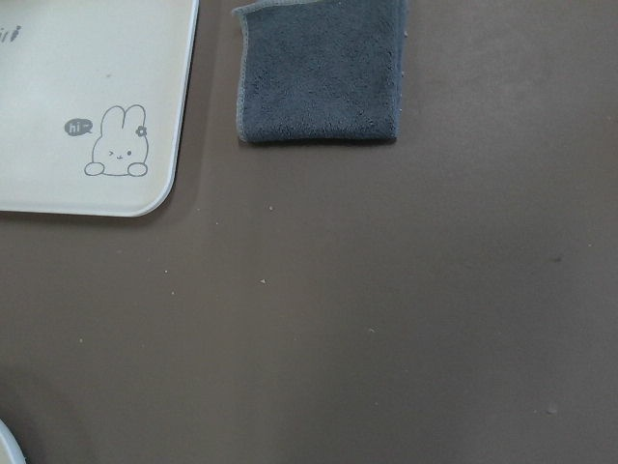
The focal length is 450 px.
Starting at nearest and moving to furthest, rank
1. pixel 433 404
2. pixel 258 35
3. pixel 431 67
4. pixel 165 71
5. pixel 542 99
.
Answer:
pixel 433 404
pixel 542 99
pixel 431 67
pixel 258 35
pixel 165 71

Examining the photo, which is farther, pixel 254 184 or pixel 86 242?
pixel 86 242

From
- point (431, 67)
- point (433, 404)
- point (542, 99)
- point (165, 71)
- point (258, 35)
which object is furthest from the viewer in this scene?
point (165, 71)

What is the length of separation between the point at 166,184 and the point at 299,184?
0.107 meters

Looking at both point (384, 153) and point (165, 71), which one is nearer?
point (384, 153)

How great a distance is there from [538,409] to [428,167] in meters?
0.173

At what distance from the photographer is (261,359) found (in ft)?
1.059

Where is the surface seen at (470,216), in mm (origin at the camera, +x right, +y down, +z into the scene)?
(111, -10, 309)

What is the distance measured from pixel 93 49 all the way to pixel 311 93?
21.9 cm

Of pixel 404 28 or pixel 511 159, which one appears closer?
pixel 511 159

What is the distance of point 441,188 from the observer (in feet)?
1.038

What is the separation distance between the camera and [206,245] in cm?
34.8

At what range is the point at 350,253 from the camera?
1.058 ft

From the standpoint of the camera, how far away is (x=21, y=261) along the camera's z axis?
1.258 ft

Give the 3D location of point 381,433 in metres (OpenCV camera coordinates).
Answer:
(0.047, 0.134, 0.296)

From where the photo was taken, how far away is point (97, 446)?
0.338m

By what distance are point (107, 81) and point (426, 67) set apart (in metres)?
0.274

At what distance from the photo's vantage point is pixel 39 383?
1.175 ft

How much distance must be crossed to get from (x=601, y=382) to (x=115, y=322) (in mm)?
343

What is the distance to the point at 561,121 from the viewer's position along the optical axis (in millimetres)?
307

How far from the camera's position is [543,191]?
30.1cm

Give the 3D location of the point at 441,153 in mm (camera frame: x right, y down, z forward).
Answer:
(94, -56, 321)

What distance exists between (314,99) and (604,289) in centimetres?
23.6
